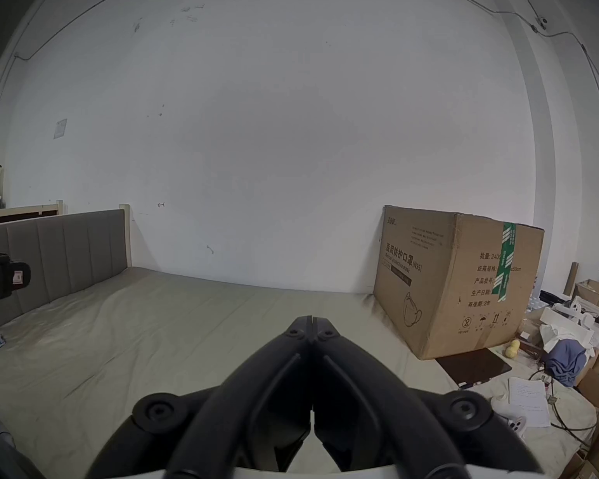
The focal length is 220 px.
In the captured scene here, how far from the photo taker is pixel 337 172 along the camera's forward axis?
42.96 inches

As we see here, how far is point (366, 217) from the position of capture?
1132 millimetres

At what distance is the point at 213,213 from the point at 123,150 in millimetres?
795

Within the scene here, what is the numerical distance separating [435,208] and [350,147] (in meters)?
0.606

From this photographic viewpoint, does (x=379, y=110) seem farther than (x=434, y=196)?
No

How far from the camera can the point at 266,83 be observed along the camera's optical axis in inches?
39.51

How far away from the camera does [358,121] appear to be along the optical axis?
3.401 feet

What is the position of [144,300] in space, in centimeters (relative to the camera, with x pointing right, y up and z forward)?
(-68.2, -27.3, 80.1)

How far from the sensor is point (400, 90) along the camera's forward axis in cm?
98.8

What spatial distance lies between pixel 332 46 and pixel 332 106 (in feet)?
1.387

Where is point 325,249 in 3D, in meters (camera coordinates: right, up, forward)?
(0.138, -0.056, 1.162)

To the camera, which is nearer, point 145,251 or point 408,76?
point 408,76

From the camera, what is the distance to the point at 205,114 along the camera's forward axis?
1032 millimetres

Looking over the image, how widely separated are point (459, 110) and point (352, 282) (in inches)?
50.50

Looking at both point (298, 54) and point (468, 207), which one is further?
point (468, 207)

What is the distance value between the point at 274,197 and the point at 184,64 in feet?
3.490

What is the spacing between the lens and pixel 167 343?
1.891ft

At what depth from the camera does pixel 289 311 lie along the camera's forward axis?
0.923 metres

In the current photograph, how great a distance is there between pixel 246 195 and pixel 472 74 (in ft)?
5.733

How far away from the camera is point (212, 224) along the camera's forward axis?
1.142 m

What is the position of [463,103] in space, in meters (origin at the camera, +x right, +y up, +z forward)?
(1.047, 0.863, 0.973)
